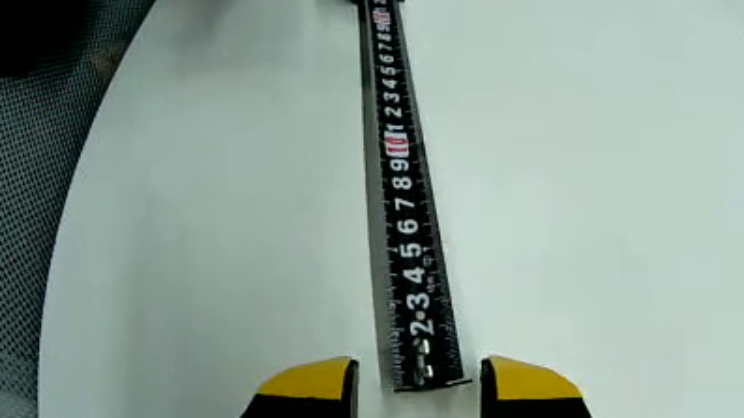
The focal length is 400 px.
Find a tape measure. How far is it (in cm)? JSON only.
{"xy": [422, 332], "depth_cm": 12.9}
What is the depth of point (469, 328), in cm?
14.4
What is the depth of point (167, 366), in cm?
12.3
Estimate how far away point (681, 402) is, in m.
0.124
